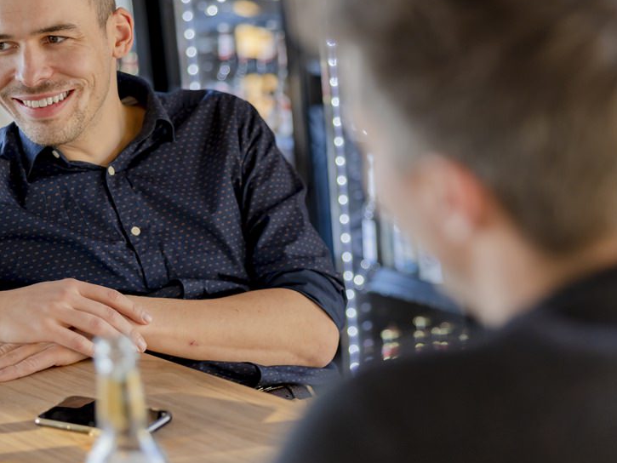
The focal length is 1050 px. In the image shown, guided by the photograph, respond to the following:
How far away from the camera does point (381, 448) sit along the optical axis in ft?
2.02

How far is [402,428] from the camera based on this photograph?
2.03ft

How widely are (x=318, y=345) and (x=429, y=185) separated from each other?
118 cm

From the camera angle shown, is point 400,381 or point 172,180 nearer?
point 400,381

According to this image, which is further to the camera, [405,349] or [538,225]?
[405,349]

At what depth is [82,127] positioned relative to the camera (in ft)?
6.50

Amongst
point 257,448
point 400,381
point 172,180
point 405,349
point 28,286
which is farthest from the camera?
point 405,349

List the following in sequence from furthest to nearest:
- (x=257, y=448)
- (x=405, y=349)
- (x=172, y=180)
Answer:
(x=405, y=349)
(x=172, y=180)
(x=257, y=448)

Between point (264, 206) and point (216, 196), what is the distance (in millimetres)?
93

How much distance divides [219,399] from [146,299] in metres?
0.35

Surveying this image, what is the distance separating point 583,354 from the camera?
0.61m

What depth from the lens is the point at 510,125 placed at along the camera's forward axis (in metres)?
0.66

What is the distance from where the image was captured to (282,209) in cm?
203

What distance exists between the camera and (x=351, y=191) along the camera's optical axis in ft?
11.4

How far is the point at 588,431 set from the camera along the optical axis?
603 mm

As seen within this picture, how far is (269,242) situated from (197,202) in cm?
16

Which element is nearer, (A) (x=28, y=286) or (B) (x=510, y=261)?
(B) (x=510, y=261)

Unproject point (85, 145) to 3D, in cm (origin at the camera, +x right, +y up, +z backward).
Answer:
(-42, 16, -203)

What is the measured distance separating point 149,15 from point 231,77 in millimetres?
370

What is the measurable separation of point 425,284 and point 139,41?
134 cm

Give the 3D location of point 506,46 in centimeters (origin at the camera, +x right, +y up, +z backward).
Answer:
(12, 11, -65)

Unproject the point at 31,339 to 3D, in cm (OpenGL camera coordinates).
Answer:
(-42, -16, -162)

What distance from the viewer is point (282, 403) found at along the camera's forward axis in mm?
1403
